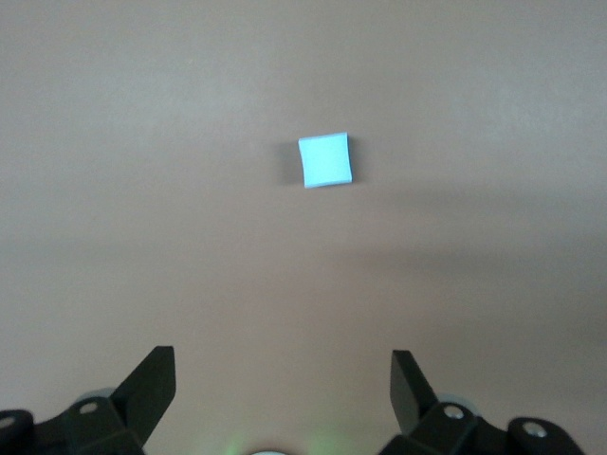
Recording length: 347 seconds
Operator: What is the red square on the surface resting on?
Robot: The square is light blue, not red; it's on a plain greyish surface.
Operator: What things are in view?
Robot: A small light blue square, two black gripper fingers and a plain surface.
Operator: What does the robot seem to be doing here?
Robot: It seems to be reaching for a small item to pick it up.
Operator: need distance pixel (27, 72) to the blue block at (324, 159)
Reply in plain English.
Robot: ~0.43 m
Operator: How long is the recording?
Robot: 347 seconds
